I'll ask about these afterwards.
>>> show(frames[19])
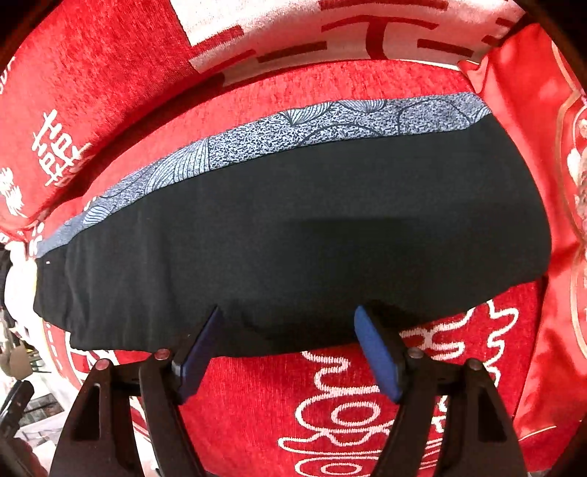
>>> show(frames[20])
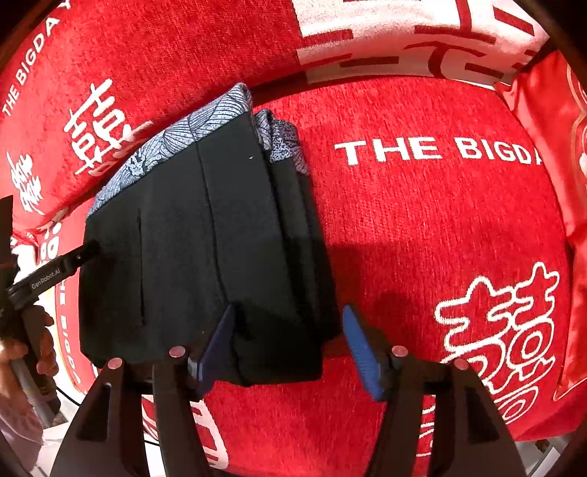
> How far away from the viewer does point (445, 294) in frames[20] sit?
12.9 centimetres
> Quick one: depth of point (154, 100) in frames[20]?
17.1 centimetres
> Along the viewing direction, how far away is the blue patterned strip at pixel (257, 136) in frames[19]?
13.4 centimetres
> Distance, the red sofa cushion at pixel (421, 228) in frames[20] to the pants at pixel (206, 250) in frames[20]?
14.7 centimetres
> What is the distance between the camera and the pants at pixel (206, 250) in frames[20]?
12.7 centimetres
